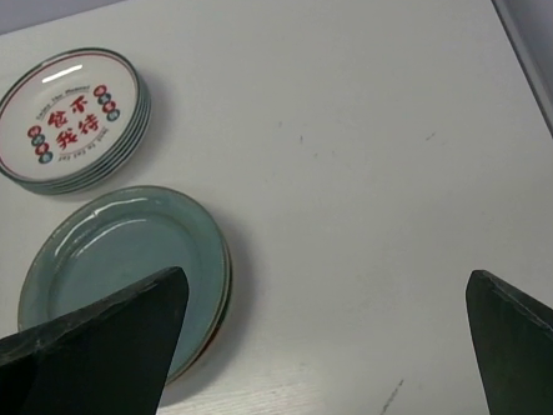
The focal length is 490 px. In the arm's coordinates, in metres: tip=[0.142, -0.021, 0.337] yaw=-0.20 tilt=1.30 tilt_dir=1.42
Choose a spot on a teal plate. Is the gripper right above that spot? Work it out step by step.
Teal plate: pixel (139, 230)
Spot straight below the gripper: (403, 387)
Gap right in the image ≈ -0.274 m
Gap up in the image ≈ 0.160 m
Image right, in the arm's axes = (cos(yaw), sin(yaw)) = (cos(-0.20), sin(-0.20)) = (0.980, -0.199)
Image up, in the arm's axes = (-sin(yaw), cos(yaw)) = (0.199, 0.980)
Move = gap right × image right + gap up × image up = -0.274 × (0.980, -0.199) + 0.160 × (0.199, 0.980) = (-0.237, 0.211) m
New position = tip + move = (0.142, -0.021) + (-0.237, 0.211) = (-0.095, 0.190) m
Distance to move = √((-0.237)² + 0.211²) = 0.317 m
Lined up (within 0.02 m)? 0.317 ≥ 0.02, so no
